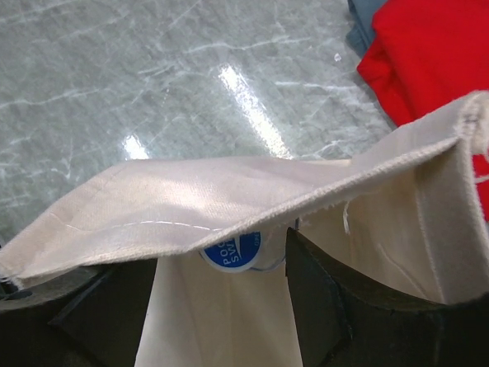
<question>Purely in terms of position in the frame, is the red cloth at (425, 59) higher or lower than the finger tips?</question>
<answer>higher</answer>
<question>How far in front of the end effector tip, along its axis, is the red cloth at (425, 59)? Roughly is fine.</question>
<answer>18 cm</answer>
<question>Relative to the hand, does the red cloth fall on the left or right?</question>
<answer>right</answer>
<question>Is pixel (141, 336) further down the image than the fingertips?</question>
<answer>yes</answer>
